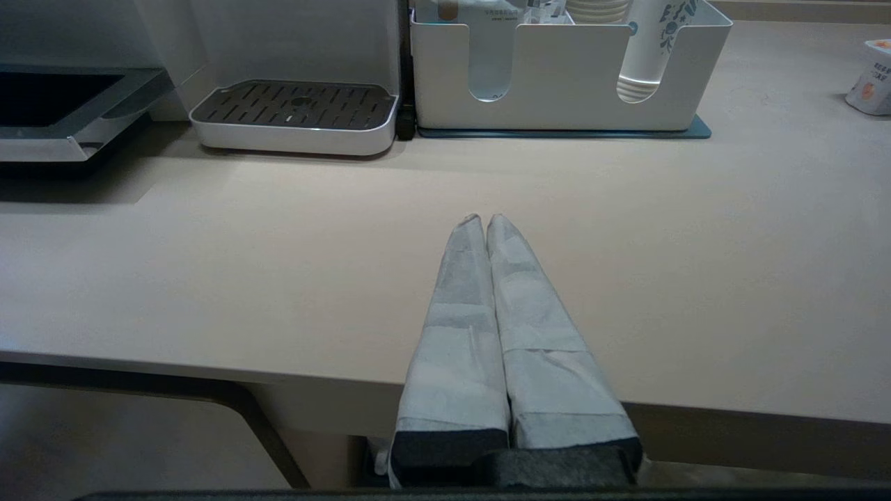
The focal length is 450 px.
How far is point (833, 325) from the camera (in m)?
0.291
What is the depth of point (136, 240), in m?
0.344
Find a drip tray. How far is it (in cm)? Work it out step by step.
Pixel: (304, 105)
Opposite edges: (204, 100), (389, 108)
Apparent span = √((389 − 204)² + (108 − 100)²) = 185 px
Real span ≈ 18.4 cm
Distance from the camera = focal length × real span ÷ apparent span = 450 × 18.4 ÷ 185 = 44.8 cm
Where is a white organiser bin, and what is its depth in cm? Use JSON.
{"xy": [561, 98], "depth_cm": 43.2}
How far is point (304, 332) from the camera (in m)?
0.284
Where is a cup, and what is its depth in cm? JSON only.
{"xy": [642, 77], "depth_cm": 42.5}
